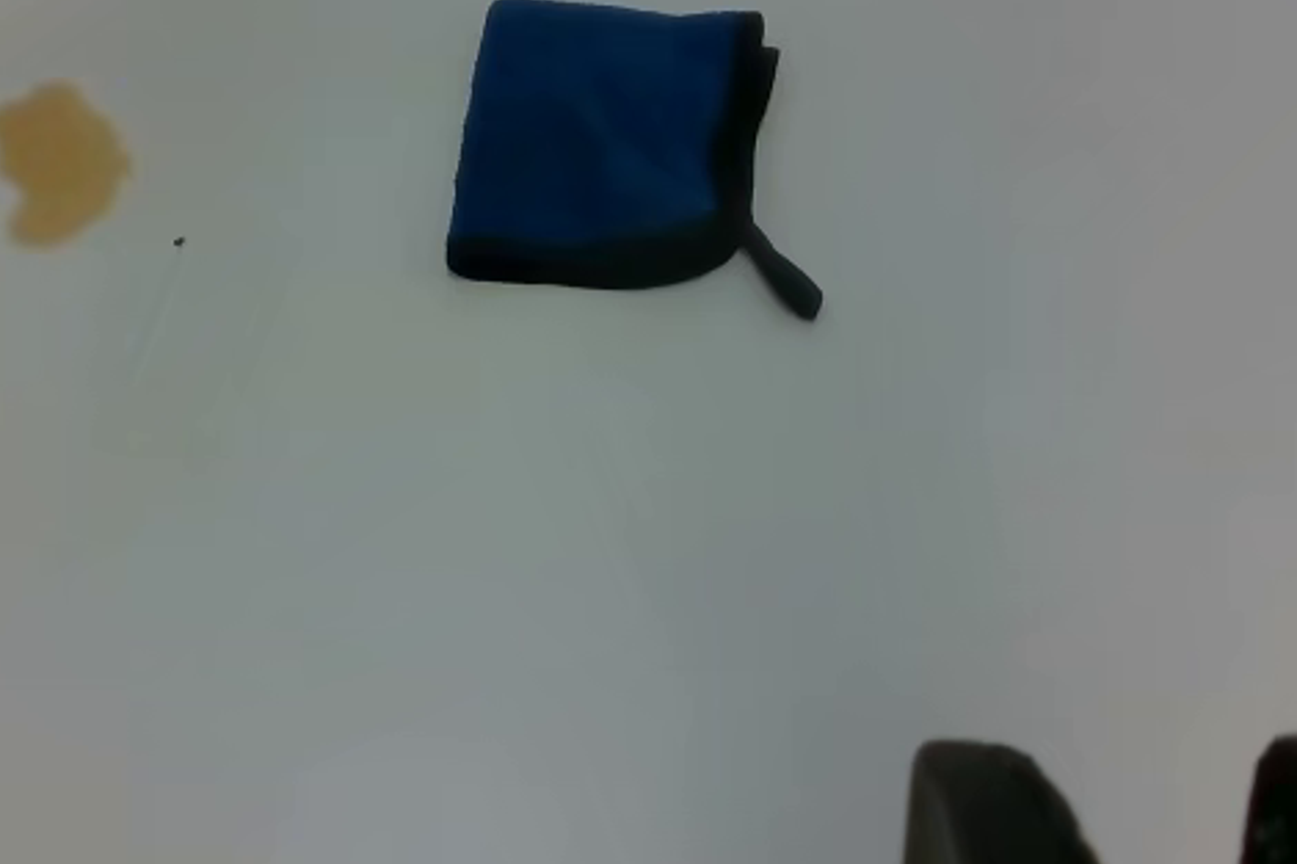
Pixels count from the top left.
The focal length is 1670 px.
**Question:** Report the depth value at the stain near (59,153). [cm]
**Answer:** 61.8 cm.

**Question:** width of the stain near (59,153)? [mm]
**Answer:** 42 mm.

